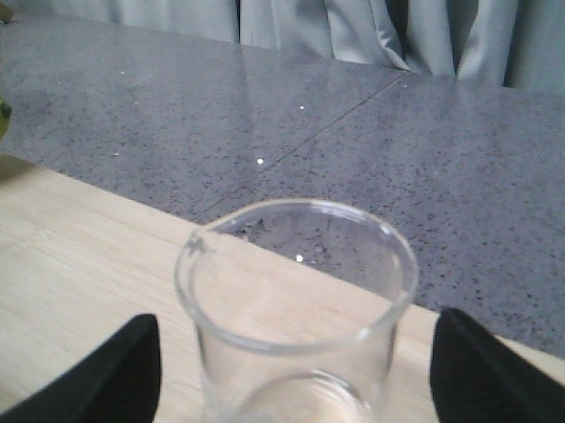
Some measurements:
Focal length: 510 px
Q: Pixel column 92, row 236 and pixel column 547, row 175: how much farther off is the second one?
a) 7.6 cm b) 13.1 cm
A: a
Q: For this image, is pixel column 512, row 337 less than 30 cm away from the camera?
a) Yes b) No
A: a
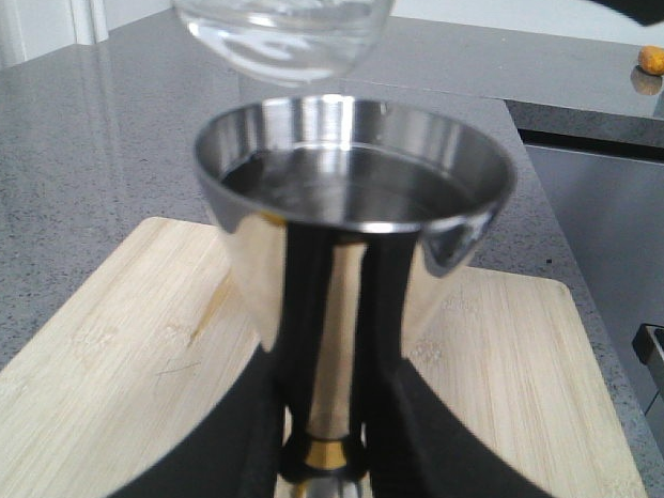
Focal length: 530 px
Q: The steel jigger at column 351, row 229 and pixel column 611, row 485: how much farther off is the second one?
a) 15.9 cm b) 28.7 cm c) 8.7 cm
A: a
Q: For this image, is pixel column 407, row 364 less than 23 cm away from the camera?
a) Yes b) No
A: a
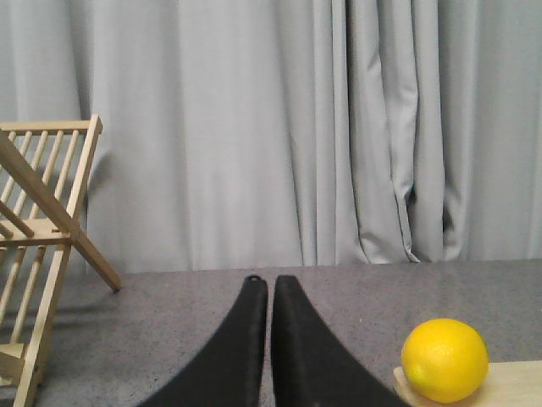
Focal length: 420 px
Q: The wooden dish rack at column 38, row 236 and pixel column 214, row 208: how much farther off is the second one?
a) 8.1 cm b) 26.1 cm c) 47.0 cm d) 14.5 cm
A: b
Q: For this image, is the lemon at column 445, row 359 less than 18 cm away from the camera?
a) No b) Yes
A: a
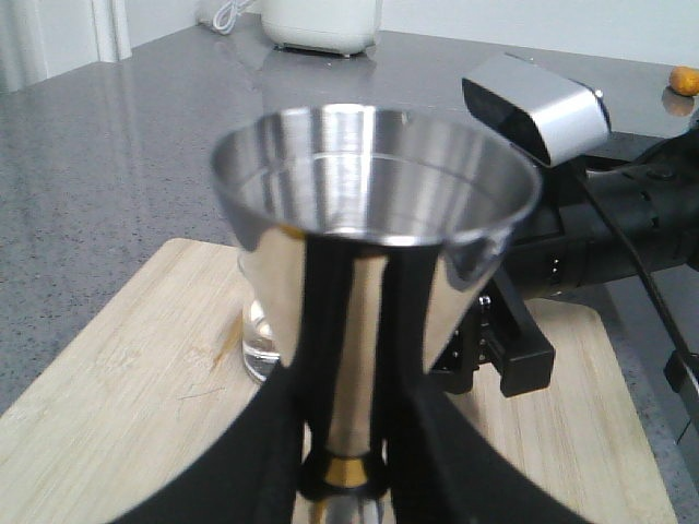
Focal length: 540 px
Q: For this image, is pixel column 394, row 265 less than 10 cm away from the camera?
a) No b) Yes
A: b
